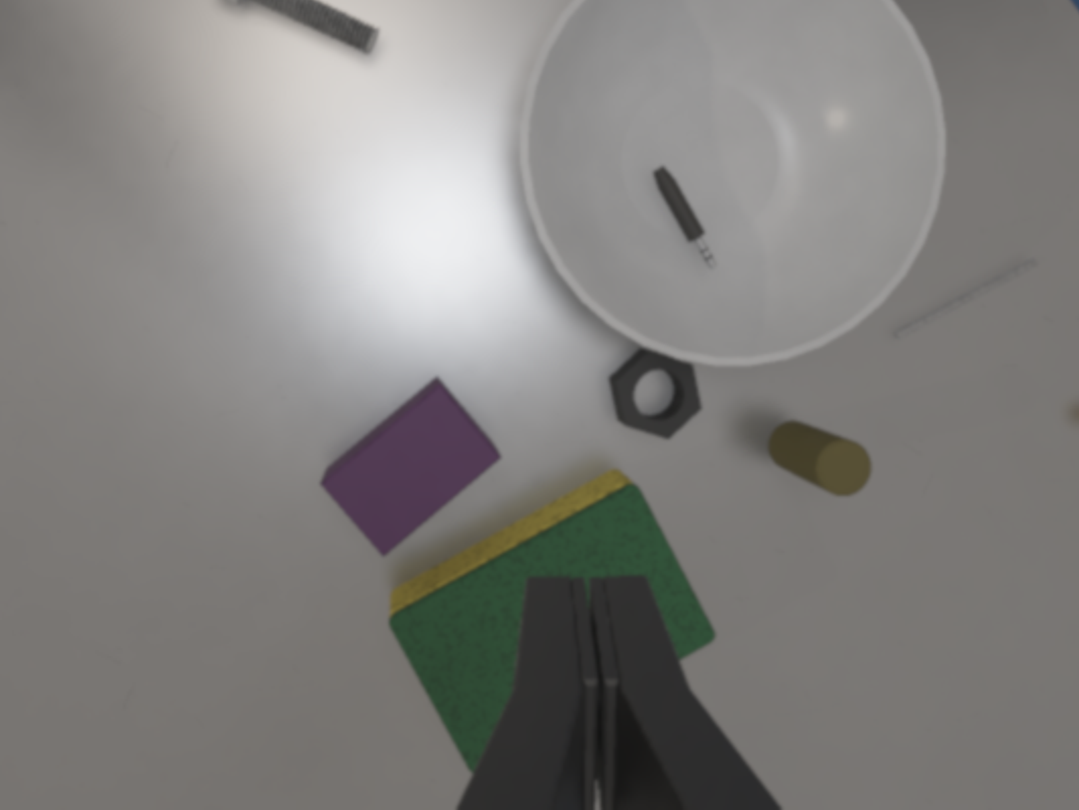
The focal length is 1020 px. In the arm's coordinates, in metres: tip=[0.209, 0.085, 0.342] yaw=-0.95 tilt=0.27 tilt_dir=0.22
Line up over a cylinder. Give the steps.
Cylinder: at (820, 458)
Spot straight below the gripper: (468, 403)
Error right in the image: about 0.128 m
Error up in the image: about -0.018 m
Image right, in the arm's axes = (cos(yaw), sin(yaw)) = (cos(-0.95), sin(-0.95)) = (0.582, -0.813)
Image up, in the arm's axes = (-sin(yaw), cos(yaw)) = (0.813, 0.582)
Move = error right * image right + error up * image up = 0.128 * (0.582, -0.813) + (-0.018) * (0.813, 0.582) = (0.060, -0.115) m
Goal = tip + move = (0.209, 0.085) + (0.060, -0.115) = (0.269, -0.030) m
Distance to move = sqrt(0.060^2 + (-0.115)^2) = 0.130 m
Lined up before the move (within 0.02 m)? 0.130 >= 0.02, so no
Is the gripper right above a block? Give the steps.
Block: at (409, 466)
Spot straight below the gripper: (468, 403)
Error right in the image: about -0.024 m
Error up in the image: about -0.020 m
Image right, in the arm's axes = (cos(yaw), sin(yaw)) = (cos(-0.95), sin(-0.95)) = (0.582, -0.813)
Image up, in the arm's axes = (-sin(yaw), cos(yaw)) = (0.813, 0.582)
Move = error right * image right + error up * image up = -0.024 * (0.582, -0.813) + (-0.020) * (0.813, 0.582) = (-0.030, 0.008) m
Goal = tip + move = (0.209, 0.085) + (-0.030, 0.008) = (0.179, 0.093) m
Distance to move = sqrt((-0.030)^2 + 0.008^2) = 0.031 m
Lined up (within 0.02 m)? 0.031 >= 0.02, so no
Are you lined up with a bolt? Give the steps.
Bolt: at (288, 1)
Spot straight below the gripper: (468, 403)
Error right in the image: about -0.067 m
Error up in the image: about 0.157 m
Image right, in the arm's axes = (cos(yaw), sin(yaw)) = (cos(-0.95), sin(-0.95)) = (0.582, -0.813)
Image up, in the arm's axes = (-sin(yaw), cos(yaw)) = (0.813, 0.582)
Move = error right * image right + error up * image up = -0.067 * (0.582, -0.813) + 0.157 * (0.813, 0.582) = (0.089, 0.146) m
Goal = tip + move = (0.209, 0.085) + (0.089, 0.146) = (0.298, 0.231) m
Distance to move = sqrt(0.089^2 + 0.146^2) = 0.171 m
Lined up (within 0.02 m)? 0.171 >= 0.02, so no
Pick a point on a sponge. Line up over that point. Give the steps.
Sponge: at (484, 598)
Spot straight below the gripper: (468, 403)
Error right in the image: about 0.002 m
Error up in the image: about -0.071 m
Image right, in the arm's axes = (cos(yaw), sin(yaw)) = (cos(-0.95), sin(-0.95)) = (0.582, -0.813)
Image up, in the arm's axes = (-sin(yaw), cos(yaw)) = (0.813, 0.582)
Move = error right * image right + error up * image up = 0.002 * (0.582, -0.813) + (-0.071) * (0.813, 0.582) = (-0.057, -0.043) m
Goal = tip + move = (0.209, 0.085) + (-0.057, -0.043) = (0.152, 0.042) m
Distance to move = sqrt((-0.057)^2 + (-0.043)^2) = 0.071 m
Lined up before the move (within 0.02 m)? 0.071 >= 0.02, so no
